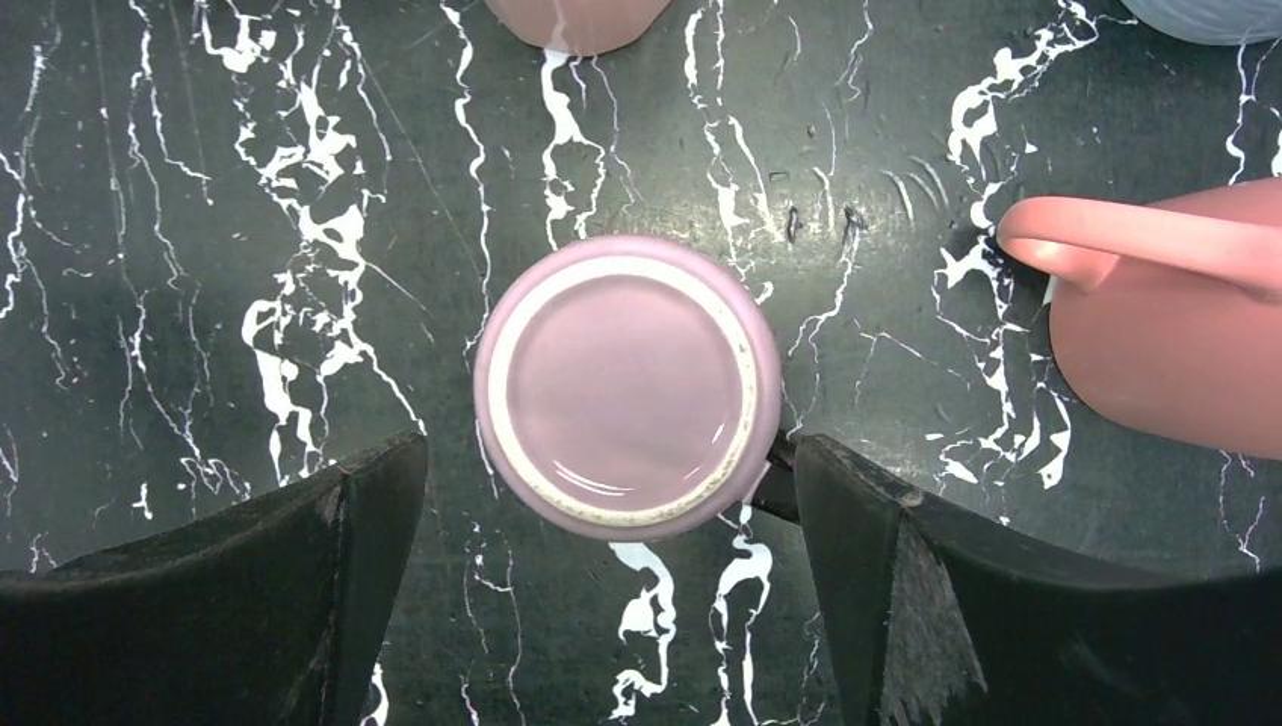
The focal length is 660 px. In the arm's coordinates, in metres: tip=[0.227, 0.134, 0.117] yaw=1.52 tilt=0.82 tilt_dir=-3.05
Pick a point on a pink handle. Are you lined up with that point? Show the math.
Pink handle: at (1066, 235)
Where the gripper would land if it went straight down: (623, 431)
Gap right in the picture ≈ 0.122 m
Gap up in the picture ≈ 0.053 m
Picture right, in the arm's axes = (cos(yaw), sin(yaw)) = (cos(1.52), sin(1.52)) = (0.051, 0.999)
Picture up, in the arm's axes = (-sin(yaw), cos(yaw)) = (-0.999, 0.051)
Move = gap right × picture right + gap up × picture up = 0.122 × (0.051, 0.999) + 0.053 × (-0.999, 0.051) = (-0.047, 0.125) m
Goal = tip + move = (0.227, 0.134) + (-0.047, 0.125) = (0.180, 0.259) m
Length of the move = √((-0.047)² + 0.125²) = 0.134 m
Lined up (within 0.02 m)? 0.134 ≥ 0.02, so no
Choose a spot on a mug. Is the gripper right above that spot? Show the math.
Mug: at (1167, 265)
Where the gripper would land if it went straight down: (623, 431)
Gap right in the picture ≈ 0.138 m
Gap up in the picture ≈ 0.043 m
Picture right, in the arm's axes = (cos(yaw), sin(yaw)) = (cos(1.52), sin(1.52)) = (0.051, 0.999)
Picture up, in the arm's axes = (-sin(yaw), cos(yaw)) = (-0.999, 0.051)
Move = gap right × picture right + gap up × picture up = 0.138 × (0.051, 0.999) + 0.043 × (-0.999, 0.051) = (-0.036, 0.140) m
Goal = tip + move = (0.227, 0.134) + (-0.036, 0.140) = (0.191, 0.274) m
Length of the move = √((-0.036)² + 0.140²) = 0.145 m
Lined up (within 0.02 m)? 0.145 ≥ 0.02, so no
